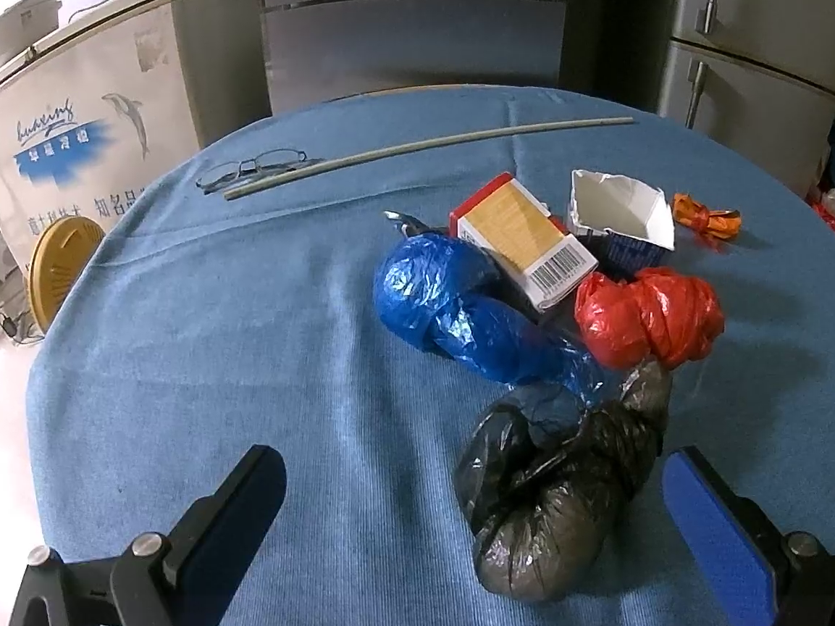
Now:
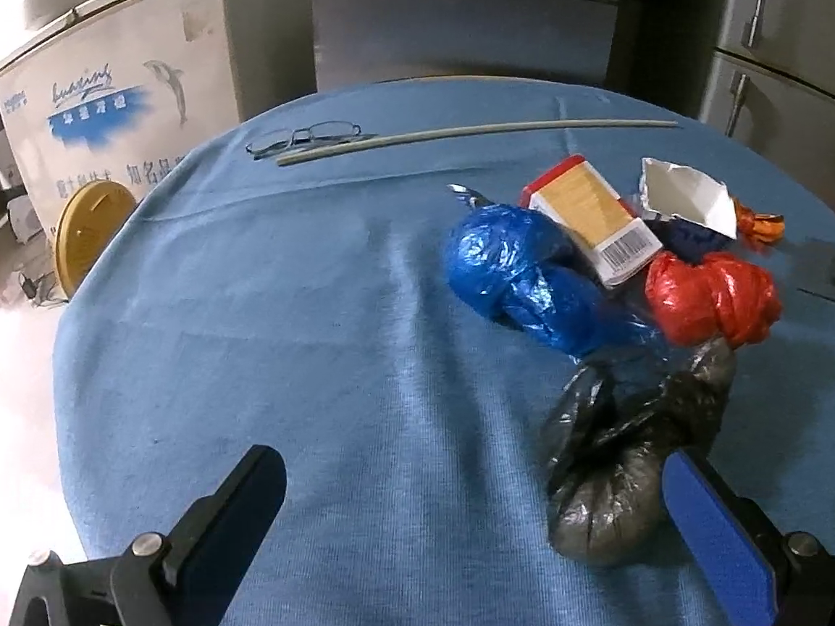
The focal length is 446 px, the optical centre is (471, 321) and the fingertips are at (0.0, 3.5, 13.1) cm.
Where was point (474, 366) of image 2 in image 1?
[410, 400]
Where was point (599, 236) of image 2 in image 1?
[529, 258]
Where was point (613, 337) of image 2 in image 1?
[544, 364]
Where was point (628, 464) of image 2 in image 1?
[547, 504]
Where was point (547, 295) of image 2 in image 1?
[467, 330]
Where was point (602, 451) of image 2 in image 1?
[522, 491]
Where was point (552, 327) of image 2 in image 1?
[477, 360]
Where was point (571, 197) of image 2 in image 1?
[498, 219]
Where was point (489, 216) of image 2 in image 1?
[412, 248]
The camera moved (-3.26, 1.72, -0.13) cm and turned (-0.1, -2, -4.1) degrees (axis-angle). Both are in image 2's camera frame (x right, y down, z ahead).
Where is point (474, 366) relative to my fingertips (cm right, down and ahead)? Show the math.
In image 1: (410, 400)
Lens distortion: small
With the camera's turn undone = (410, 400) rotated by (0.1, 2, 4.1) degrees = (420, 395)
Disparity in x = 420 − 474 = -54 px
Pixels from centre = 420 − 471 = -51 px
Depth = (focal length × move right − pixels from centre × move ahead) ÷ disparity = (446 × (-3.26) − (-51) × (-0.13)) ÷ (-54) = (-1453.96 − 6.63) ÷ (-54) = -1460.59 ÷ (-54) = 27.0 cm
Right of the camera = (x − centre x) × depth ÷ focal length = (474 − 471) × 27.0 ÷ 446 = 0.2 cm
Down from the camera = (y − centre y) × depth ÷ focal length = (366 − 321) × 27.0 ÷ 446 = 2.7 cm
Offset = (right, down, depth) − fingertips = (0.2, 2.7, 27.0) − (0.0, 3.5, 13.1) = (0.2, -0.8, 13.9) cm
Between the fingers? no
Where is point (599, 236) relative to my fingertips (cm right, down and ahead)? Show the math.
In image 1: (529, 258)
Lens distortion: too large to triangulate
Depth ≈ 26.1 cm
Right of the camera ≈ 7.9 cm
Down from the camera ≈ -5.2 cm
Offset = (right, down, depth) − fingertips = (7.9, -5.2, 26.1) − (0.0, 3.5, 13.1) = (7.9, -8.7, 13.0) cm
Between the fingers? no
